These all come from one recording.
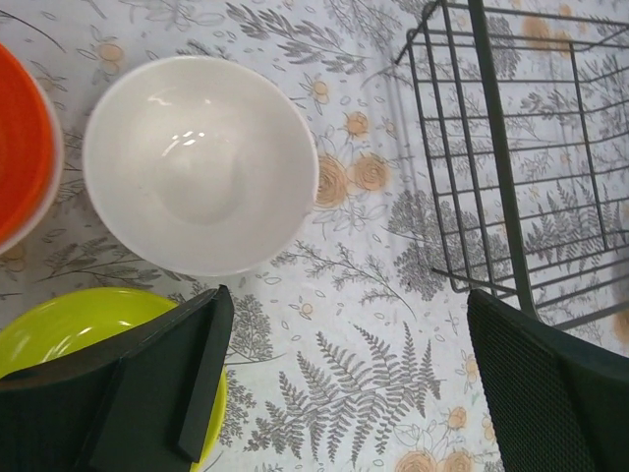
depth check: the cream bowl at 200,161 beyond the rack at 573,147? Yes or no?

No

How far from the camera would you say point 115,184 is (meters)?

0.225

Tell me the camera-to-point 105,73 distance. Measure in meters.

0.272

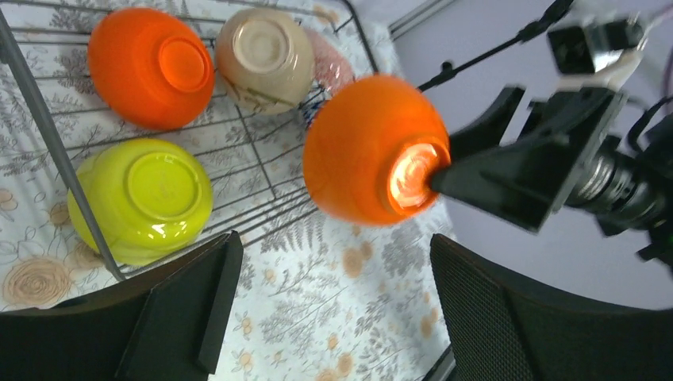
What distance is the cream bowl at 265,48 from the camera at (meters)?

0.346

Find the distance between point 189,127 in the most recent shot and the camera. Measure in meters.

0.382

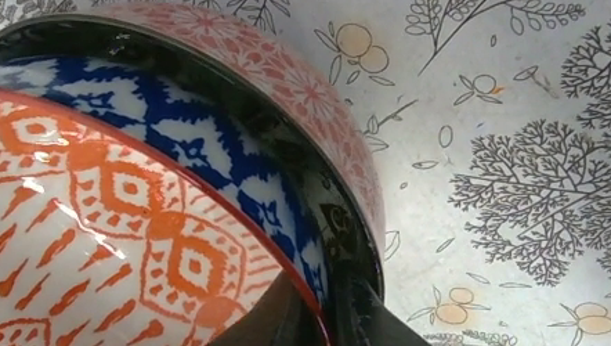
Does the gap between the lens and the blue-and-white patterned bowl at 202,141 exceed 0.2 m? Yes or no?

No

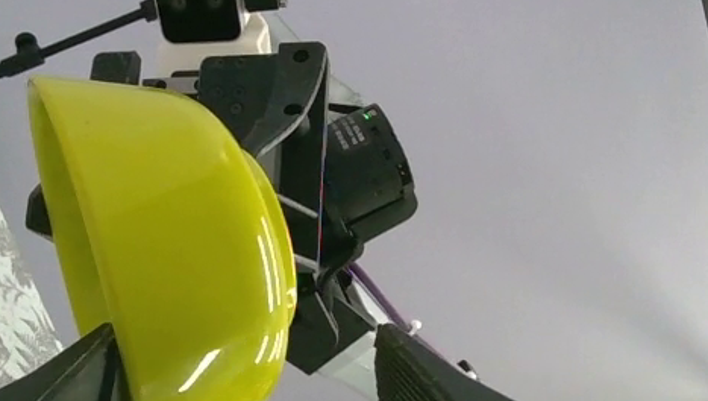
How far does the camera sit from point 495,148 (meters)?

0.933

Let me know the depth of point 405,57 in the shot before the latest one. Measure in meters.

0.161

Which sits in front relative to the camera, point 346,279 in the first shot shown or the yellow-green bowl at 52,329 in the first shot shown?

yellow-green bowl at 52,329 in the first shot shown

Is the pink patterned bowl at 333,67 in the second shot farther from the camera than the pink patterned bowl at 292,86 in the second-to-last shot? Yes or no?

Yes

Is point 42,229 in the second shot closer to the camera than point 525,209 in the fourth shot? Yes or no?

Yes

